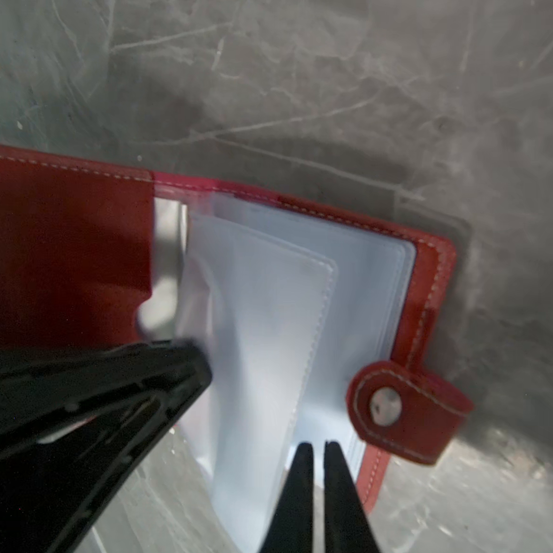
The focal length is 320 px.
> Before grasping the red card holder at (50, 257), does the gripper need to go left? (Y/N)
Y.
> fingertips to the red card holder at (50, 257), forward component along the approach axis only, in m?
For the fingertips to be even with the red card holder at (50, 257), the arm must advance 0.037 metres.
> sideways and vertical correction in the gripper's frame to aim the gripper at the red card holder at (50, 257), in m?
The in-plane displacement from the gripper axis to the red card holder at (50, 257) amounts to 0.088 metres to the left and 0.045 metres up.
